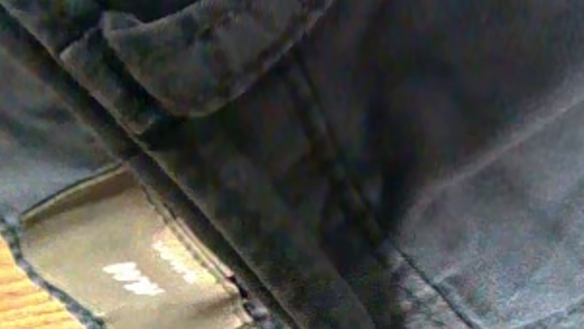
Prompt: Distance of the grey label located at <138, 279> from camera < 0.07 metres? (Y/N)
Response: N

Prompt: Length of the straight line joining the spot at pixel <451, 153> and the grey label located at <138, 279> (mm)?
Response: That's roughly 65 millimetres.

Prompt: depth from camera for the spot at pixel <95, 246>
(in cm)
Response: Somewhere near 12 centimetres.

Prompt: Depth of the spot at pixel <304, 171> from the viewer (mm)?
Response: Roughly 121 millimetres from the viewpoint.

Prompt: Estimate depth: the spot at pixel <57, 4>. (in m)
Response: 0.11 metres or so.

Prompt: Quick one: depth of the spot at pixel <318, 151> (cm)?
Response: Maybe 12 centimetres.

